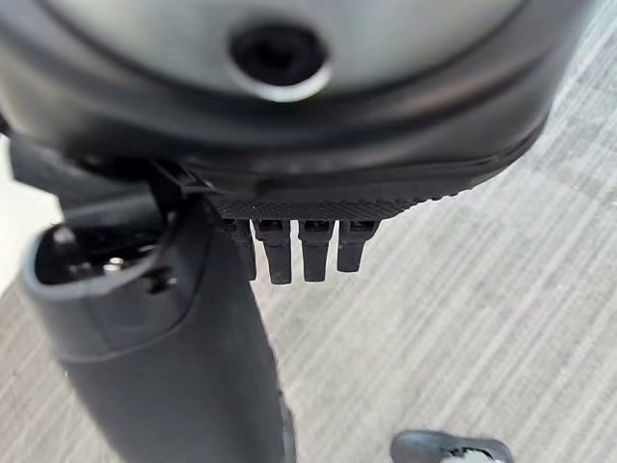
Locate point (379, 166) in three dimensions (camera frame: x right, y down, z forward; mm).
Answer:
(16, -17, 65)

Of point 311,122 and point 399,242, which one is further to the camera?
point 399,242

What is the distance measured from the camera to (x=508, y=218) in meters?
0.589

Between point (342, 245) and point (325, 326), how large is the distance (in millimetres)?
545

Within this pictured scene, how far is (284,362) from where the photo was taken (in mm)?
686

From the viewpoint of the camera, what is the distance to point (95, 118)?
1.87 inches

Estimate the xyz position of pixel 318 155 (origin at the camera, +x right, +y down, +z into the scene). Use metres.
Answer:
(0.002, -0.018, 0.061)

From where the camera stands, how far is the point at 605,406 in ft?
1.558

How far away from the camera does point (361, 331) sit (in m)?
0.633

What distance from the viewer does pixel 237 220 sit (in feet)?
0.382

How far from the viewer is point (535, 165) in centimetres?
59.5

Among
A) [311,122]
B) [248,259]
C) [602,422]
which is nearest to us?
[311,122]

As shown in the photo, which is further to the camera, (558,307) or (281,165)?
(558,307)

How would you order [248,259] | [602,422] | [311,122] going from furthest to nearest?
1. [602,422]
2. [248,259]
3. [311,122]

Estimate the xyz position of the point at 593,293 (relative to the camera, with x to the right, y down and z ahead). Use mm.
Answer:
(509, 91, 516)

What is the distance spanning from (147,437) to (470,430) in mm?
648

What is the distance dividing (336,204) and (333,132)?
3.3 centimetres

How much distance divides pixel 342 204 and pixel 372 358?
23.44 inches

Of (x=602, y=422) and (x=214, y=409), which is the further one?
(x=602, y=422)

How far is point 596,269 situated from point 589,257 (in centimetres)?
2.4

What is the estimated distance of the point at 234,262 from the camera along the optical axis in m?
0.066

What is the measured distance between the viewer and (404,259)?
63.6 cm

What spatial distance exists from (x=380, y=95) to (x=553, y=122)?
774 mm
